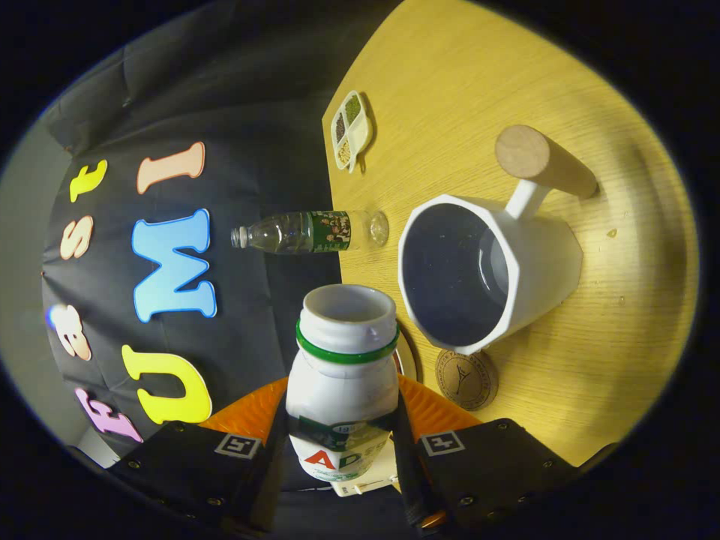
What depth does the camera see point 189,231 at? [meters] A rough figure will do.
0.62 m
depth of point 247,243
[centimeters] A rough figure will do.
31 cm
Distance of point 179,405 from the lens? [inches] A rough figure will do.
19 in
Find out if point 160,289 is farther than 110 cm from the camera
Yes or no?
No
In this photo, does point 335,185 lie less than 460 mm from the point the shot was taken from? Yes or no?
No
